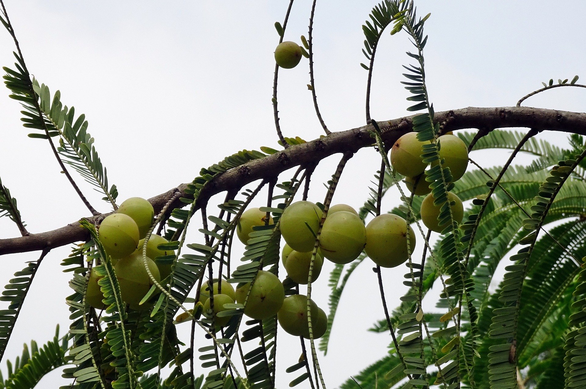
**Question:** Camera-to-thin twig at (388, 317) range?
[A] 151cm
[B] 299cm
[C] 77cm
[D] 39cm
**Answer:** D

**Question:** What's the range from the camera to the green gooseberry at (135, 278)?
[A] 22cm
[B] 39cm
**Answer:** B

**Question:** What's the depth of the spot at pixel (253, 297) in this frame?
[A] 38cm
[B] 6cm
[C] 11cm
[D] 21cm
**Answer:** A

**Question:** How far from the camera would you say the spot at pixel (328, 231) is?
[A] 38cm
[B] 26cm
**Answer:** A

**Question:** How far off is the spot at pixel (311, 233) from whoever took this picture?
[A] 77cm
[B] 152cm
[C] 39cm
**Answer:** C

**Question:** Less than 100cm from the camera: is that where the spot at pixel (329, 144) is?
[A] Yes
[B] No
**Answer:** A

